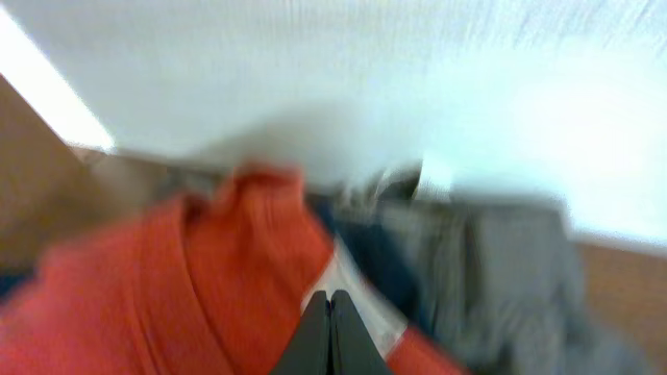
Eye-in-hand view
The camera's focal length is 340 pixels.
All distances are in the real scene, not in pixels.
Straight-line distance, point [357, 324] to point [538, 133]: 149 millimeters.
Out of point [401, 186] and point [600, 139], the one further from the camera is point [401, 186].
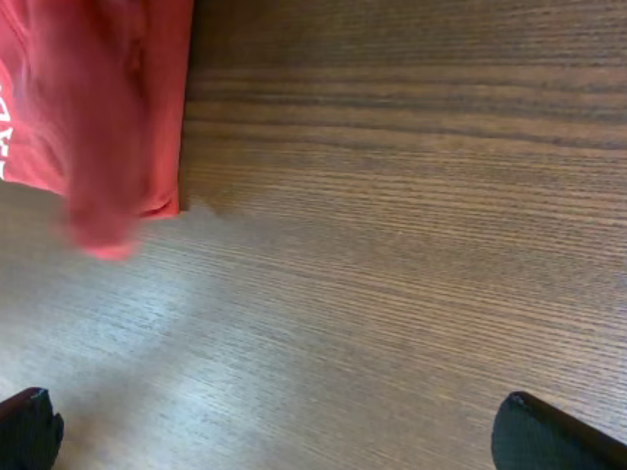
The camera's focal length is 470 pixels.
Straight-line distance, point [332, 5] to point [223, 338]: 193 millimeters.
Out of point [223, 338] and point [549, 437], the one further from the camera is point [223, 338].
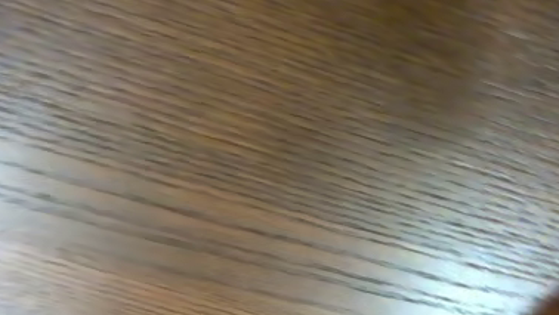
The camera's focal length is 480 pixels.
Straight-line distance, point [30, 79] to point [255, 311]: 86 millimeters.
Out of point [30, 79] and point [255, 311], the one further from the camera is point [255, 311].
